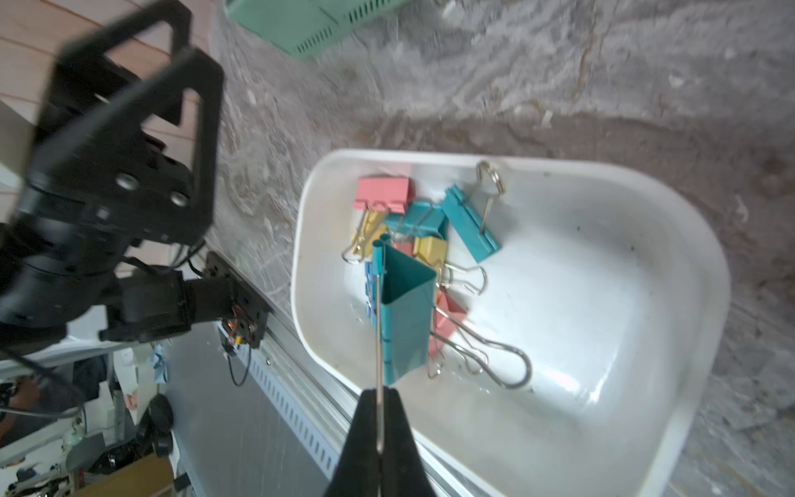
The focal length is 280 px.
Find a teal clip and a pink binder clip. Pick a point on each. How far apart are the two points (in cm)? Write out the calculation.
Teal clip: pixel (423, 221), depth: about 22.0 cm
Pink binder clip: pixel (382, 194), depth: about 23.7 cm
Offset across the image: about 4.0 cm
Depth offset = 23.7 - 22.0 = 1.7 cm
Distance = sqrt(offset across the image^2 + depth offset^2) = sqrt(4.0^2 + 1.7^2) = 4.3 cm
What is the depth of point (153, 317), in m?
0.333
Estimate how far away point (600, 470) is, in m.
0.141
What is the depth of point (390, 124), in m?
0.259
